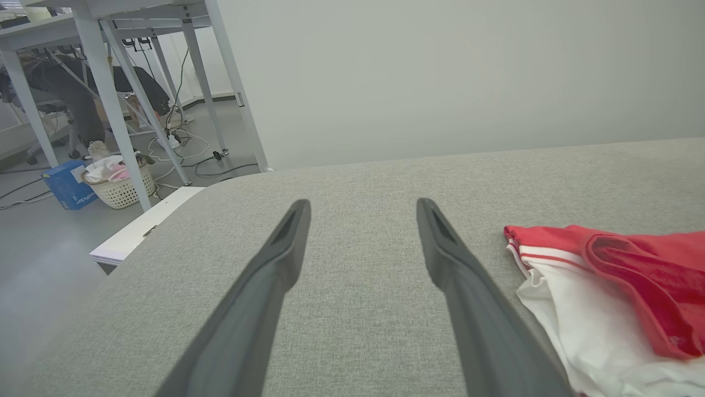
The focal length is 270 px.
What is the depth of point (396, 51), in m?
0.575
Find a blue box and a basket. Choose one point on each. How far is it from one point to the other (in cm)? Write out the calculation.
Blue box: at (74, 193), depth ≈ 127.0 cm
Basket: at (116, 193), depth ≈ 117.9 cm
Gap across the image ≈ 31.0 cm
Depth gap = 127.0 − 117.9 = 9.1 cm
Distance = √(gap across the image² + depth gap²) = √(31.0² + 9.1²) = 32.3 cm
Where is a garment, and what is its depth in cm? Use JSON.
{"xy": [576, 259], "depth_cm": 21.1}
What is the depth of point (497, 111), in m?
0.617
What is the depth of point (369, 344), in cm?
20.1
